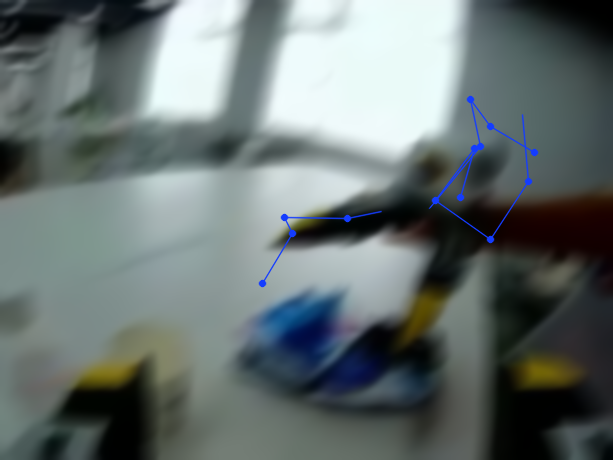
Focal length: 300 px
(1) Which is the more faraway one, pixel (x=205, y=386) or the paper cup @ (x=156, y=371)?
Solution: pixel (x=205, y=386)
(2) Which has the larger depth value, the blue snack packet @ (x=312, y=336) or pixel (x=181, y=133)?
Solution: pixel (x=181, y=133)
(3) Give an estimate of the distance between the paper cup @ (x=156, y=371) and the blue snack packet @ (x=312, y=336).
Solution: ~0.6 ft
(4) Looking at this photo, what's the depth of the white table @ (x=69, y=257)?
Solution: ~1.4 ft
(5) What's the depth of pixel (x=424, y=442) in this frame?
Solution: ~0.8 ft
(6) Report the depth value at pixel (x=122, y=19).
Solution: ~11.9 ft
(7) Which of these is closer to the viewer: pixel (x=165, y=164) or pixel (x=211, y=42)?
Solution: pixel (x=165, y=164)
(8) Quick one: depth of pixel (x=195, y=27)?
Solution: ~10.6 ft
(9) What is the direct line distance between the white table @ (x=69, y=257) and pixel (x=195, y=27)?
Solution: ~13.3 ft
